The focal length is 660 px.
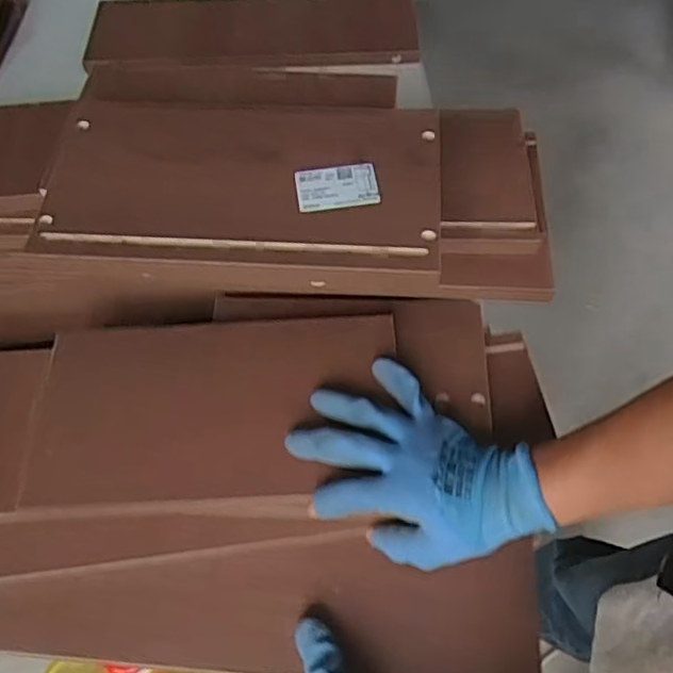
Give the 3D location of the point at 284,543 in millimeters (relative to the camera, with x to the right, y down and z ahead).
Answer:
(-41, 164, 526)

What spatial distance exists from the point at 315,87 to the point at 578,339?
1316 mm

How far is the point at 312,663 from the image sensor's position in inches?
18.52

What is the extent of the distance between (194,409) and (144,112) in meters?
0.254

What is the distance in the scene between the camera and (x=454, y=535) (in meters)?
0.479

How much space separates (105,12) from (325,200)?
2.133 ft

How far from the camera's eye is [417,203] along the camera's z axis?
1.592ft

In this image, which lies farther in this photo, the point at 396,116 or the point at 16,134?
the point at 16,134

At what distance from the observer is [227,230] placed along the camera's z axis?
0.489m

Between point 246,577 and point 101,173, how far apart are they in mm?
337

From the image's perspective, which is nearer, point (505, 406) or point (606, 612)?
point (606, 612)

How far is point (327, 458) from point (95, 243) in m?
0.233

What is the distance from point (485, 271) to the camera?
584 millimetres

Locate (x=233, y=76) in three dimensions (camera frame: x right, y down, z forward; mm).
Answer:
(-91, -230, 587)

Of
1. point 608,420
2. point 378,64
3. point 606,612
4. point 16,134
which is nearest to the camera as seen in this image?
point 608,420

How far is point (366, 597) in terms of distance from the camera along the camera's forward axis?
20.18 inches

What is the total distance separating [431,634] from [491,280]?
0.294 metres

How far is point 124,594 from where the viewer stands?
0.511m

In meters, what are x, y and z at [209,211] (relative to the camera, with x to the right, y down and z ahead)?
(-0.096, -0.094, 0.500)

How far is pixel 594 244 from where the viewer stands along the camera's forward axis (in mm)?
1720

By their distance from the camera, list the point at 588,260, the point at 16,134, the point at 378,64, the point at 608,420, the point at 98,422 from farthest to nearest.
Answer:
the point at 588,260
the point at 378,64
the point at 16,134
the point at 98,422
the point at 608,420

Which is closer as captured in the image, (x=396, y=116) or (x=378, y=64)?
(x=396, y=116)

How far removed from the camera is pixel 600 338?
171.8cm
